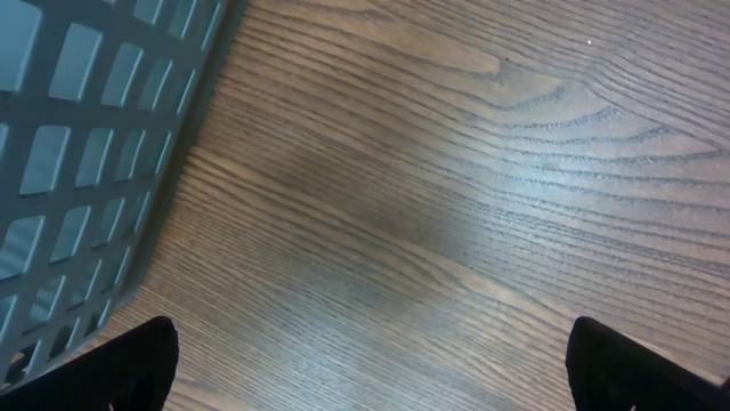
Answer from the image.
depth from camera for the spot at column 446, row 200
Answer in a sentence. The z-distance from the camera to the spot at column 446, row 200 is 23.6 cm.
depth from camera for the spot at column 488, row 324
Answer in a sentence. The z-distance from the camera to the spot at column 488, row 324 is 24.1 cm.
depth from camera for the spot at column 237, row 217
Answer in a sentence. The z-distance from the camera to the spot at column 237, row 217 is 25.5 cm.
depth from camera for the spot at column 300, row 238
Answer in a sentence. The z-distance from the camera to the spot at column 300, row 238 is 25.1 cm.
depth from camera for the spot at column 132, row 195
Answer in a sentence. The z-distance from the camera to the spot at column 132, row 195 is 19.9 cm.
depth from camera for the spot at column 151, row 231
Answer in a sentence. The z-distance from the camera to the spot at column 151, row 231 is 25.1 cm.
